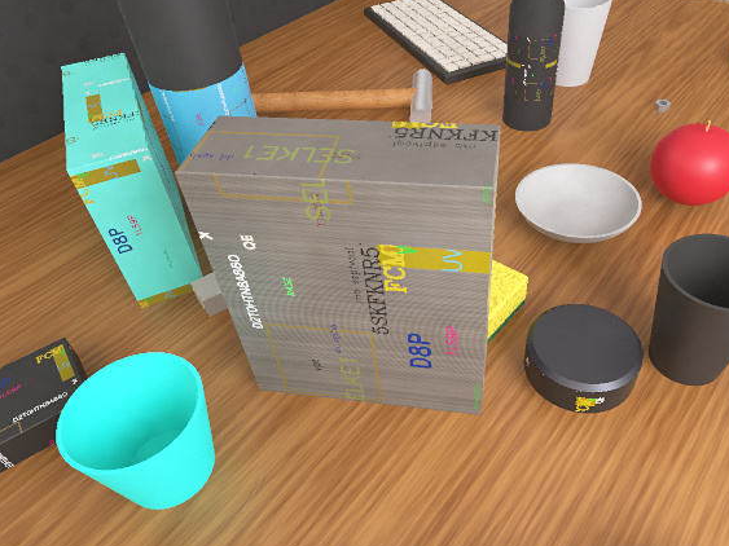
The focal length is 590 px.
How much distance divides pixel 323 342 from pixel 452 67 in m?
0.544

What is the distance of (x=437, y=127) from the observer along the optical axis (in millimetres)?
342

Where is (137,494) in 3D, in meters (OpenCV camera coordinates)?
(-0.144, 0.142, 0.388)

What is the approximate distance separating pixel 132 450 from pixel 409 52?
2.268 feet

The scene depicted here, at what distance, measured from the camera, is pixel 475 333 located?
14.78 inches

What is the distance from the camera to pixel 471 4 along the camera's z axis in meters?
1.024

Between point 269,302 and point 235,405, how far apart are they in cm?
11.9

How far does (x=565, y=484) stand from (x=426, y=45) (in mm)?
684

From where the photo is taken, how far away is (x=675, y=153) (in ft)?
1.796

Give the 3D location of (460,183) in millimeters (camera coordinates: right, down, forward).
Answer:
(49, -46, 301)

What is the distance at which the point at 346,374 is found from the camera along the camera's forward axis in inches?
17.26

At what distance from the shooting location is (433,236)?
1.071ft

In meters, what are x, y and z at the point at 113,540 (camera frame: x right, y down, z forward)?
(-0.166, 0.178, 0.405)

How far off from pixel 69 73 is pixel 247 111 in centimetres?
17.4

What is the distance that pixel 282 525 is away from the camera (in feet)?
1.305

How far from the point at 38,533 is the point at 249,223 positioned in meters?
0.264

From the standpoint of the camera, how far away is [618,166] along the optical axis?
2.118ft

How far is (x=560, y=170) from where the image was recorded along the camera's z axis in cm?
61.1
